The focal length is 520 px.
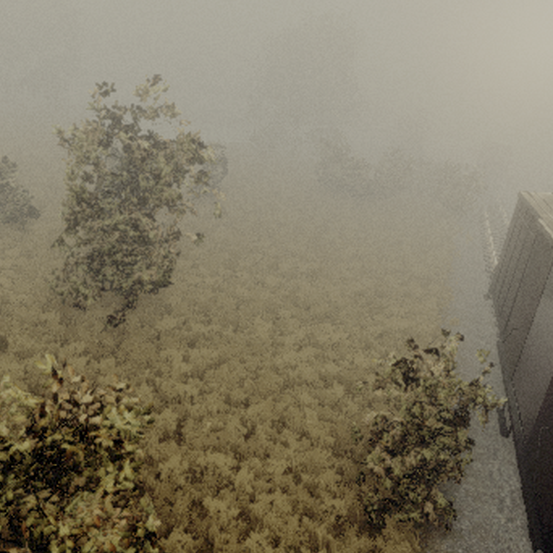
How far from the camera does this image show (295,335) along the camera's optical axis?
52.8ft

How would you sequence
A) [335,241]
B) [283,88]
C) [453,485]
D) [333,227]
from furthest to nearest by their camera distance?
[283,88], [333,227], [335,241], [453,485]

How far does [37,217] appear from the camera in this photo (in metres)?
21.0

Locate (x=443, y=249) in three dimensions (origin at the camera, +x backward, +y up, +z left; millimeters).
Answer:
(-27993, 1508, -8983)

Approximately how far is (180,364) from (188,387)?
0.98 m

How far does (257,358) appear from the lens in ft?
46.9

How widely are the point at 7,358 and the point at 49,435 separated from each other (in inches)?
273

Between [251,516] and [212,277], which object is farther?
[212,277]

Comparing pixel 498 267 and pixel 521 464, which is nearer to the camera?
pixel 521 464

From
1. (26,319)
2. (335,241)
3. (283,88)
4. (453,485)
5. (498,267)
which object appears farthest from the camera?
(283,88)

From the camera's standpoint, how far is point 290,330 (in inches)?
649

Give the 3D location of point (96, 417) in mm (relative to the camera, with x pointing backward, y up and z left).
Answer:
(-6429, -1706, 2205)

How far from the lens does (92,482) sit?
6.62m

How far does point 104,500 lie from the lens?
6.19 metres

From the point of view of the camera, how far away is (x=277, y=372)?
14684mm

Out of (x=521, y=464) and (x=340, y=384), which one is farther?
(x=340, y=384)

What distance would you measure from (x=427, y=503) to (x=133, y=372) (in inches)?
288

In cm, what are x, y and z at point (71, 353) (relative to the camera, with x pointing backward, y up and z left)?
(-1299, -188, 511)

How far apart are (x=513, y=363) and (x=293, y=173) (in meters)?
35.0

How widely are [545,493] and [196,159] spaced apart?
1027 cm
